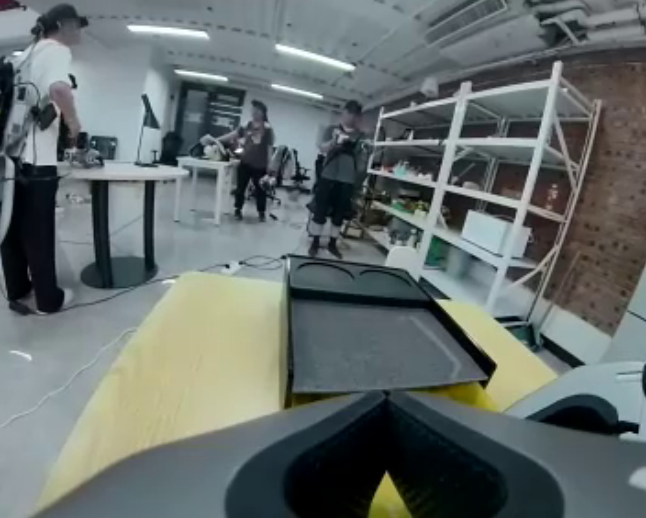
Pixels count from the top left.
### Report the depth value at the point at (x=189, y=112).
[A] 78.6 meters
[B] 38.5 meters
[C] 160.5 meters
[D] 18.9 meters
[D] 18.9 meters

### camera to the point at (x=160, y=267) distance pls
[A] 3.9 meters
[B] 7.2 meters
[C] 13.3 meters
[B] 7.2 meters

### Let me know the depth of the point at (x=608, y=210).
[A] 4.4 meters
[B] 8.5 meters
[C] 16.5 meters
[A] 4.4 meters

